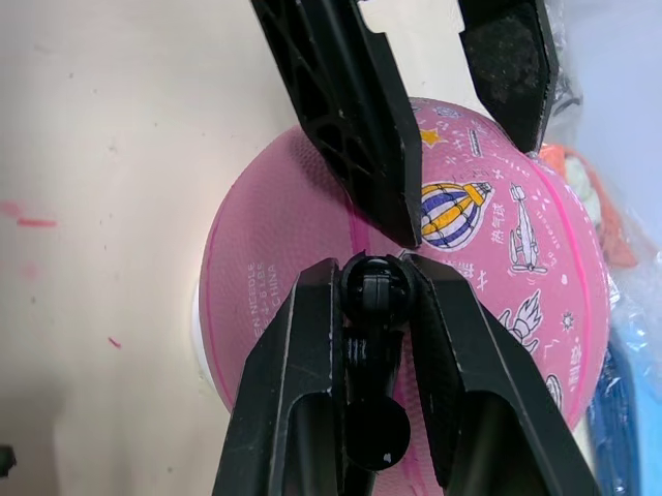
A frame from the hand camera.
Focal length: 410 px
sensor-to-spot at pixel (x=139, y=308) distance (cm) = 20.9
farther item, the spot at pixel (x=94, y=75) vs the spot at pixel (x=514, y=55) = spot at pixel (x=94, y=75)
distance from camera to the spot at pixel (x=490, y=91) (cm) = 15.9
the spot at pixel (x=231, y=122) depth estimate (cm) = 28.0
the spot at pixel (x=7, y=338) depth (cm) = 17.2
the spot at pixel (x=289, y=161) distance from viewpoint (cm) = 13.1
